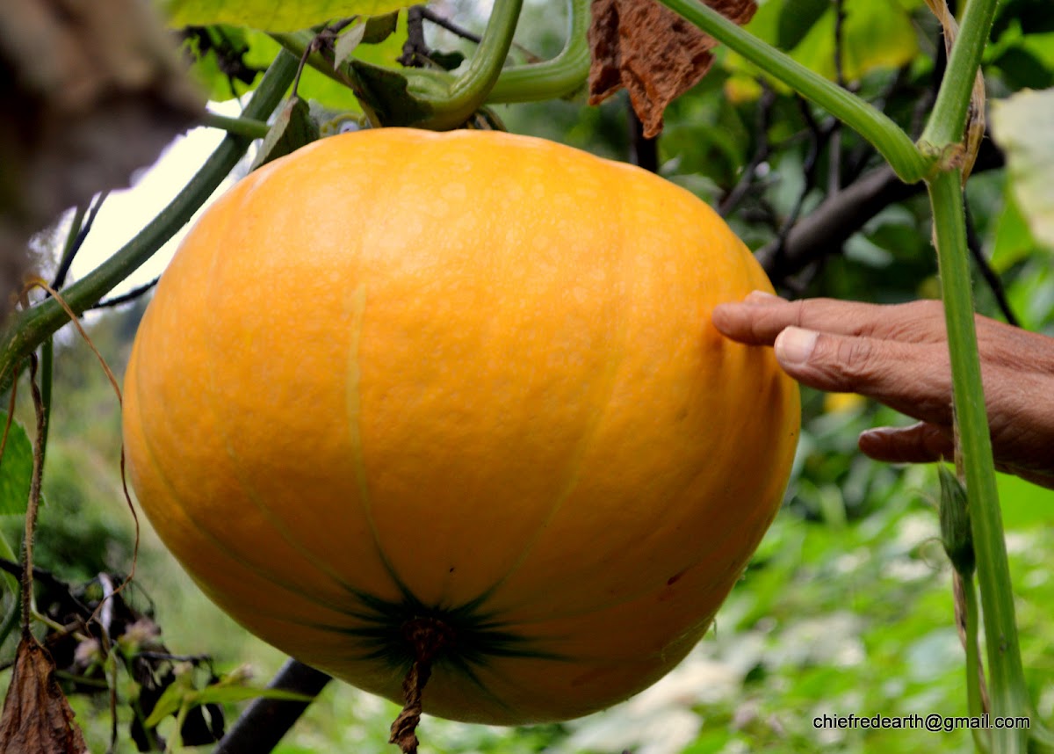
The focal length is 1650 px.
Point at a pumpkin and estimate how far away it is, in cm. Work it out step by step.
Pixel: (460, 418)
Edge pixels: (139, 334), (776, 497)
Apparent size = sqrt((776 - 139)^2 + (497 - 334)^2) = 658 px
Physical size ≈ 25.1 cm
Depth = focal length * physical size / apparent size = 1650 * 25.1 / 658 = 62.9 cm
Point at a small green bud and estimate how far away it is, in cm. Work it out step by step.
Pixel: (956, 523)
Edge pixels: (944, 466), (965, 576)
Apparent size = sqrt((965 - 944)^2 + (576 - 466)^2) = 112 px
Physical size ≈ 4.0 cm
Depth = focal length * physical size / apparent size = 1650 * 4.0 / 112 = 58.9 cm
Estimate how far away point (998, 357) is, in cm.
72.8
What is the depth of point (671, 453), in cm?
62.4
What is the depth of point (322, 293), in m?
0.618
